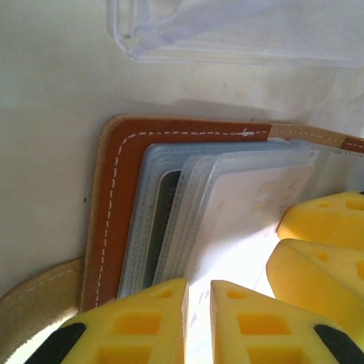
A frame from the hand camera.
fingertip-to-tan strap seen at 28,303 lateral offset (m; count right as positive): -0.044
